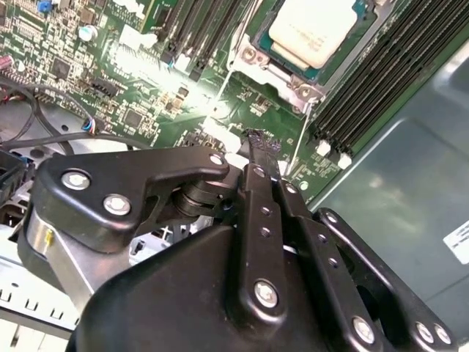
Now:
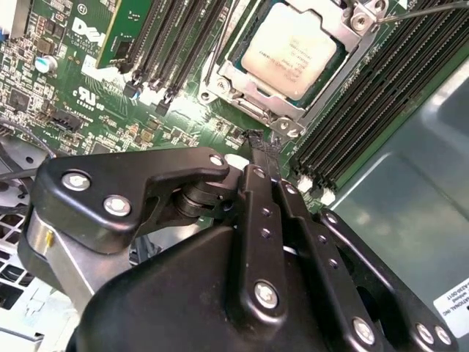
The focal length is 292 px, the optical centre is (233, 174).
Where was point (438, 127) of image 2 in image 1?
[451, 93]
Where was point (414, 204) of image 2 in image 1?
[426, 161]
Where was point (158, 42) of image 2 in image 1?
[193, 12]
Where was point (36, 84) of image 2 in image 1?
[77, 53]
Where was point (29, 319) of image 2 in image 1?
hidden
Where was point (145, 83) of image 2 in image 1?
[178, 52]
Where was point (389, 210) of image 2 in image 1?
[402, 169]
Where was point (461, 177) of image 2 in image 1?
out of view
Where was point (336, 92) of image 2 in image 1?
[355, 61]
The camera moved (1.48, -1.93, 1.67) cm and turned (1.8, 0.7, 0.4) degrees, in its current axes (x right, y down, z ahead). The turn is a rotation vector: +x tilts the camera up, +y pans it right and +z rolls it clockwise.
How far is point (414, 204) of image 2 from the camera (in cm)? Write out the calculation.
In image 1: (426, 161)
Lens distortion: small
Without the rotation = (426, 161) rotated by (-1.8, -0.7, -0.4) degrees = (421, 169)
Disparity in y = 169 - 204 = -35 px
Pixels from centre = 169 - 174 = -5 px
Depth = (focal length * move down - pixels from centre * move ahead) / disparity = (292 * (-1.93) - (-5) * 1.67) / (-35) = (-563.56 - (-8.35)) / (-35) = -555.21 / (-35) = 15.9 cm
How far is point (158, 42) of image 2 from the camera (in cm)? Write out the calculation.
In image 1: (193, 12)
Lens distortion: small
Without the rotation = (193, 12) rotated by (-1.8, -0.7, -0.4) degrees = (189, 24)
Disparity in x = 189 - 158 = 31 px
Pixels from centre = 189 - 233 = -44 px
Depth = (focal length * move right - pixels from centre * move ahead) / disparity = (292 * 1.48 - (-44) * 1.67) / 31 = (432.16 - (-73.48)) / 31 = 505.64 / 31 = 16.3 cm
